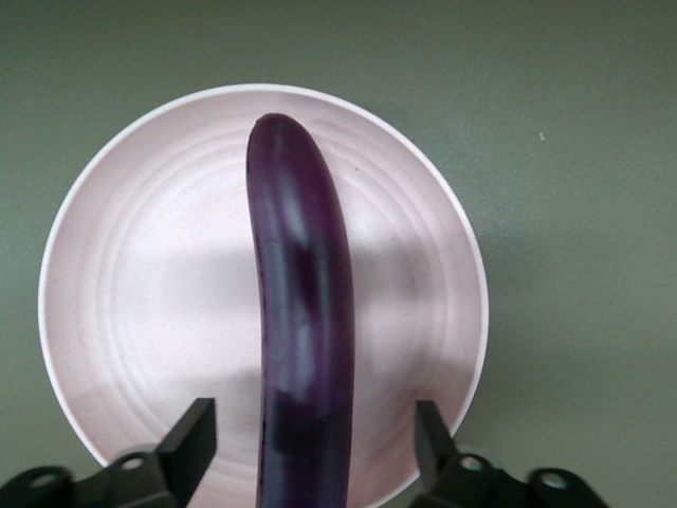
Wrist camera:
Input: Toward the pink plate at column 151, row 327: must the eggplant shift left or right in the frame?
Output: Left
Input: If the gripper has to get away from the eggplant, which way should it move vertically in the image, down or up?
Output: Down
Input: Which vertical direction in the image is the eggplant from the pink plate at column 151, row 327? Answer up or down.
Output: Up
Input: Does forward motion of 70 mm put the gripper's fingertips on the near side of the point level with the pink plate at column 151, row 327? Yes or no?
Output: No
